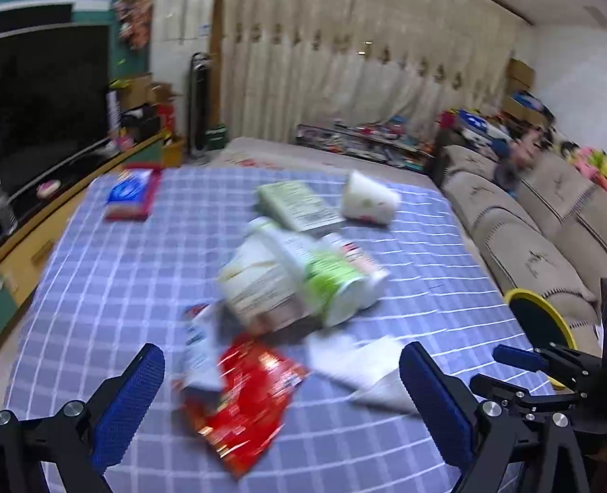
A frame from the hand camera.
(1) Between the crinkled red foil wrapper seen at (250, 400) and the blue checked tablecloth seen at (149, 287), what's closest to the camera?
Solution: the crinkled red foil wrapper
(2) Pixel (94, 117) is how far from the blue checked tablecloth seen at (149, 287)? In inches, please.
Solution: 69.5 in
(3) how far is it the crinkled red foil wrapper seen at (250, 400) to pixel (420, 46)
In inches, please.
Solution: 118.8 in
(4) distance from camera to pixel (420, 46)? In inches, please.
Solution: 82.8 in
